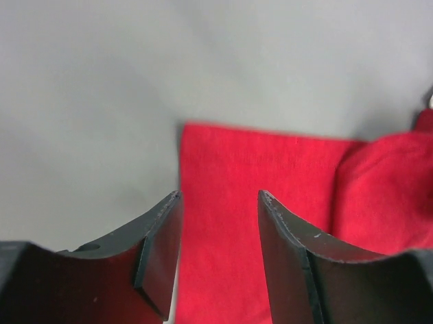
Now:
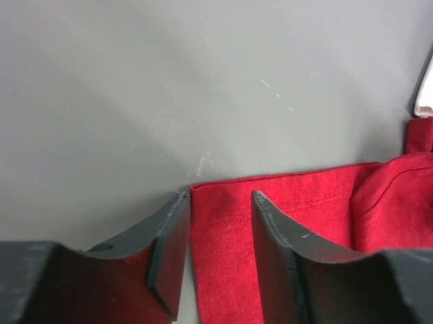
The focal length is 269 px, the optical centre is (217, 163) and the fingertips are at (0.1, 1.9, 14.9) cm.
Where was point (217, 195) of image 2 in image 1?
[207, 138]
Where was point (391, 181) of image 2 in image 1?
[379, 158]
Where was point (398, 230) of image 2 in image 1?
[382, 207]
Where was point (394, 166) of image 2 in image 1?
[383, 145]
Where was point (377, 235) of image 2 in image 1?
[357, 206]
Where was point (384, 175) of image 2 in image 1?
[372, 150]
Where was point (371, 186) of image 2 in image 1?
[357, 159]
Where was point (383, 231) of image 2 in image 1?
[365, 203]
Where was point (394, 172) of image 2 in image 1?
[383, 151]
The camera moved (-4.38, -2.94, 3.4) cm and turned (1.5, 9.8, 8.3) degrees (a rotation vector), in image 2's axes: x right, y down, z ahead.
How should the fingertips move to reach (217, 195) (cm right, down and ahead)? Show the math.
Same point in image 1: (207, 138)
Lens distortion: small
Without the rotation = (207, 138) rotated by (-1.5, -9.8, -8.3) degrees = (157, 150)
Parallax in x = 157 - 217 = -60 px
Pixels from centre = 157 - 217 = -60 px
Depth = (focal length * move right - pixels from centre * move ahead) / parallax = (269 * (-4.38) - (-60) * 3.4) / (-60) = (-1178.22 - (-204)) / (-60) = -974.22 / (-60) = 16.2 cm
Right of the camera = (x - centre x) * depth / focal length = (217 - 217) * 16.2 / 269 = 0.0 cm
Down from the camera = (y - centre y) * depth / focal length = (195 - 163) * 16.2 / 269 = 1.9 cm
Offset = (right, down, depth) - fingertips = (0.0, 1.9, 16.2) - (0.1, 1.9, 14.9) = (-0.1, 0.0, 1.3) cm
Is that point where the fingertips would close? maybe
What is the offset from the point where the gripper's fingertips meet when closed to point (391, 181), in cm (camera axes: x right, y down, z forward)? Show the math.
Same point in image 1: (379, 158)
Lens distortion: small
Without the rotation = (379, 158) rotated by (-1.5, -9.8, -8.3) degrees = (320, 147)
Parallax in x = 320 - 391 = -71 px
Pixels from centre = 320 - 217 = 103 px
Depth = (focal length * move right - pixels from centre * move ahead) / parallax = (269 * (-4.38) - 103 * 3.4) / (-71) = (-1178.22 - 350.2) / (-71) = -1528.42 / (-71) = 21.5 cm
Right of the camera: about 14.1 cm
Down from the camera: about 1.4 cm
Offset = (right, down, depth) - fingertips = (14.1, 1.4, 21.5) - (0.1, 1.9, 14.9) = (14.0, -0.5, 6.6) cm
Is that point where the fingertips would close? no
